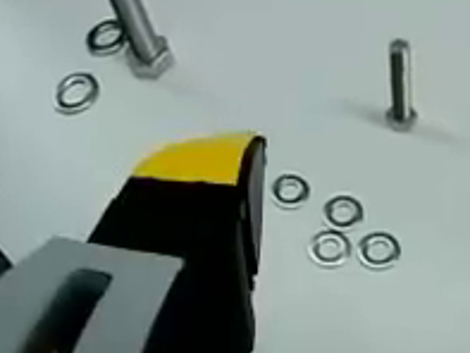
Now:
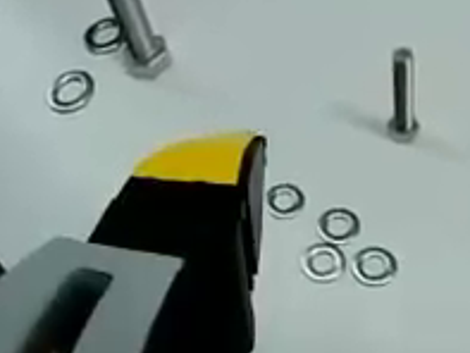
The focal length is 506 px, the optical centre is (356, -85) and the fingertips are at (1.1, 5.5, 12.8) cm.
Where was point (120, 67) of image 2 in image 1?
[123, 68]
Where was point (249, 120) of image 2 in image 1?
[249, 119]
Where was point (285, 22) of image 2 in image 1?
[282, 19]
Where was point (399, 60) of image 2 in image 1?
[396, 52]
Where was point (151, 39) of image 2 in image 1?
[153, 39]
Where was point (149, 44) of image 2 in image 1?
[151, 44]
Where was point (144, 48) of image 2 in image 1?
[147, 49]
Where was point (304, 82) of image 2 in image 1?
[303, 77]
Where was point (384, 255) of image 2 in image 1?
[388, 240]
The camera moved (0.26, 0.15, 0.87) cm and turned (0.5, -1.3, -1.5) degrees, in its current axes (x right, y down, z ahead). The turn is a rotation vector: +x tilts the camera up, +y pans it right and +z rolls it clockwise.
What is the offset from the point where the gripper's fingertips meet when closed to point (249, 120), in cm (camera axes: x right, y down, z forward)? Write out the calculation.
Match in image 1: (249, 119)
Lens distortion: too large to triangulate
Estimated depth: about 26.1 cm
Right of the camera: about -6.0 cm
Down from the camera: about 11.4 cm
From the fingertips = (right, down, depth) - fingertips = (-6.0, 11.4, 26.1) - (1.1, 5.5, 12.8) = (-7.1, 5.9, 13.3) cm
Between the fingers? no
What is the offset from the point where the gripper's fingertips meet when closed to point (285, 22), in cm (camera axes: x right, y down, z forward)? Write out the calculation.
Match in image 1: (282, 19)
Lens distortion: small
Without the rotation = (282, 19) rotated by (-0.5, 1.3, 1.5) degrees = (291, 21)
Parallax in x = 291 - 285 = 6 px, too small to triangulate
Estimated depth: about 33.4 cm
Right of the camera: about -4.8 cm
Down from the camera: about 7.2 cm
From the fingertips = (right, down, depth) - fingertips = (-4.8, 7.2, 33.4) - (1.1, 5.5, 12.8) = (-5.9, 1.7, 20.6) cm
Between the fingers? no
